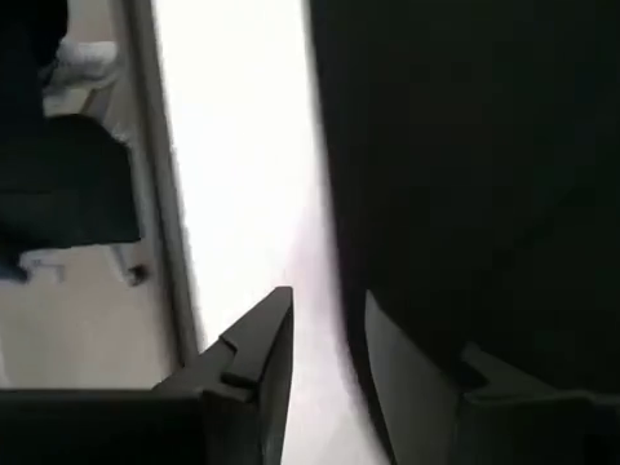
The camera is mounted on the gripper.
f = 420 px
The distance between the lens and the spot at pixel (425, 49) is 4.8 in.
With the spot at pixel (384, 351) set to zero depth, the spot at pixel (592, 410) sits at -2.0 in.
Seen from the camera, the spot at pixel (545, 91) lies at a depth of 4.5 in.
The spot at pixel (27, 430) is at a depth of 1.3 in.
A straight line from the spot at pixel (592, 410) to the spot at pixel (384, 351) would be 2.1 in long.
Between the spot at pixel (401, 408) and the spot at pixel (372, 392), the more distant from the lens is the spot at pixel (372, 392).
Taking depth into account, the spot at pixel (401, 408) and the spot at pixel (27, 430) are 2.5 in apart.
